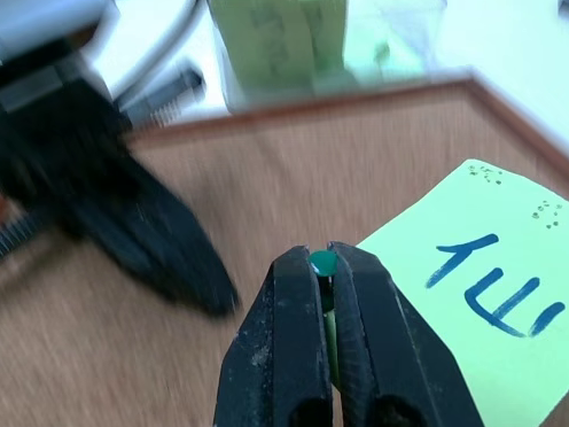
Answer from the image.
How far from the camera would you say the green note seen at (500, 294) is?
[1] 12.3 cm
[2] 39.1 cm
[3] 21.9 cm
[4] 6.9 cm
[1] 12.3 cm

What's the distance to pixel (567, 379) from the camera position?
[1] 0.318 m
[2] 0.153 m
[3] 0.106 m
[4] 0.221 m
[3] 0.106 m

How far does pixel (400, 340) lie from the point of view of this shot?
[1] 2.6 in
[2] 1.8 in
[1] 2.6 in

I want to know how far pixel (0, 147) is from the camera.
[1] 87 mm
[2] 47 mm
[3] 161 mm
[3] 161 mm

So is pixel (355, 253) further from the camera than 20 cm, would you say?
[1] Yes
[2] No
[2] No

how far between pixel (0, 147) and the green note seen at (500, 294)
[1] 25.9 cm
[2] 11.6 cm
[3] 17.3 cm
[3] 17.3 cm

